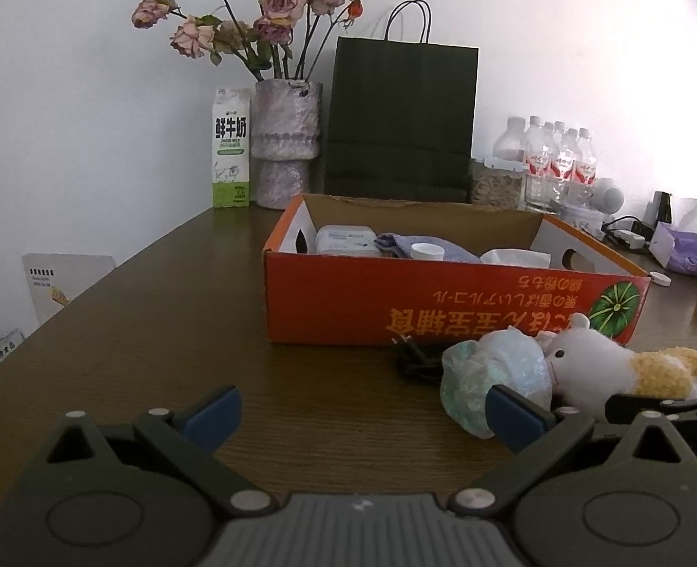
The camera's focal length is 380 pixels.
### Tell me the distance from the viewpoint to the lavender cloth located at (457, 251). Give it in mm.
379 mm

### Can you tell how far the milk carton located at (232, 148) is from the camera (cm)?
67.4 cm

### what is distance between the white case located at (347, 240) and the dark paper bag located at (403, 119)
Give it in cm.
35.3 cm

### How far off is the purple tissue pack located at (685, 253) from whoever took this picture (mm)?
516 mm

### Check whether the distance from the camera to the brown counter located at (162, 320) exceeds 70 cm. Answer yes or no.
no

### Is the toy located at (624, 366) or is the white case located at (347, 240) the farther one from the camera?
the white case

